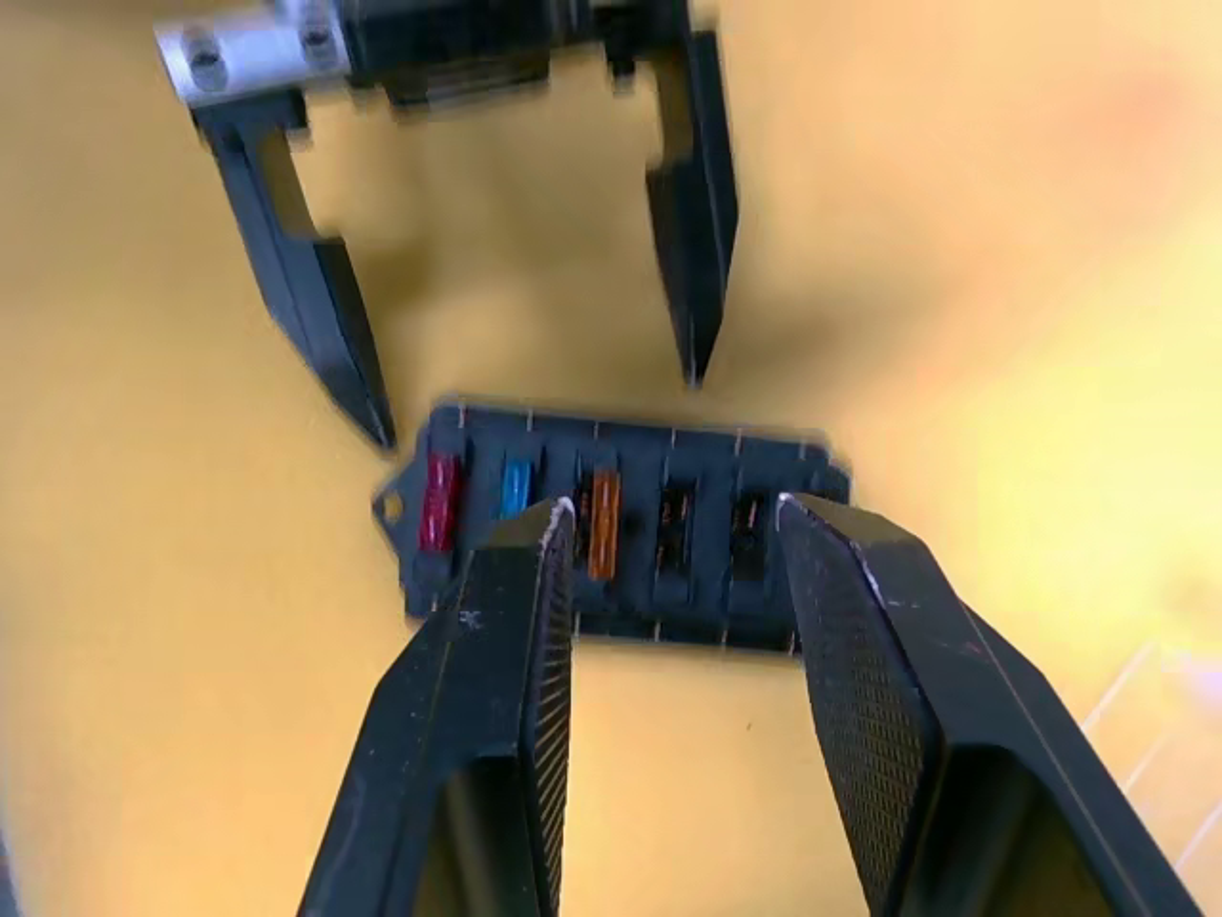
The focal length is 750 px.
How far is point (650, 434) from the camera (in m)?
0.174
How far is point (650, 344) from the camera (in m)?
0.184
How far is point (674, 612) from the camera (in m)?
0.169
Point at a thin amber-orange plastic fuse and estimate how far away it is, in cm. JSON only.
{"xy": [604, 526], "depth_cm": 16.8}
